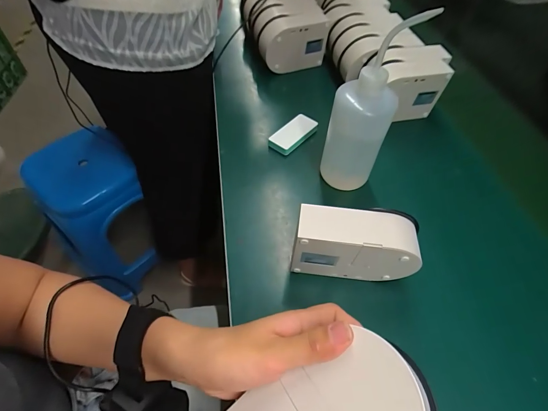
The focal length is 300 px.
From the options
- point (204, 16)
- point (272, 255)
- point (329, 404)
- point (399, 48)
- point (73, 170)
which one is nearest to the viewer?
point (329, 404)

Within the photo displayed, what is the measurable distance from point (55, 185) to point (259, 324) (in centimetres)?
83.0

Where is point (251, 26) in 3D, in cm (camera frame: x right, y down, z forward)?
(-4.8, -38.1, 63.4)

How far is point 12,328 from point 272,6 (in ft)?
2.165

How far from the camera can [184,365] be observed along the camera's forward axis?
203 millimetres

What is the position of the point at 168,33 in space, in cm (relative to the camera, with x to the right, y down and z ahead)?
(-18.5, -30.2, 52.1)

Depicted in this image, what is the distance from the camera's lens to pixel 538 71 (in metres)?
0.780

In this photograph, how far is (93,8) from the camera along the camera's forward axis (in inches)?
18.14

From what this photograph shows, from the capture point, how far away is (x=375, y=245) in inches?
11.53

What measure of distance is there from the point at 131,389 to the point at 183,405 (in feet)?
0.151

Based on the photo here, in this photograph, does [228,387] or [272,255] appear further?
[272,255]

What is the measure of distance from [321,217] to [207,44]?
471 mm

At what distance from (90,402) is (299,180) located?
381 mm

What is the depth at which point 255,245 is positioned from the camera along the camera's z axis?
403mm

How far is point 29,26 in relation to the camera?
2038mm

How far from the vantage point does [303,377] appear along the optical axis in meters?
0.201

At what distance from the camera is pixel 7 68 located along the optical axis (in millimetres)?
1591

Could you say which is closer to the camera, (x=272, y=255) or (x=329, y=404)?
(x=329, y=404)

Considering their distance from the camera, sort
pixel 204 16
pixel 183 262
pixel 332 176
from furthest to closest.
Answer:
pixel 183 262, pixel 204 16, pixel 332 176

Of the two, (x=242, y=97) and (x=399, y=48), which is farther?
(x=242, y=97)

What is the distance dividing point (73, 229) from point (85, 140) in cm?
25.9

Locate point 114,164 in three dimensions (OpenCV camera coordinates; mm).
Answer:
(-455, -116, 848)

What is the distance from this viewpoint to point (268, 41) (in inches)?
22.25
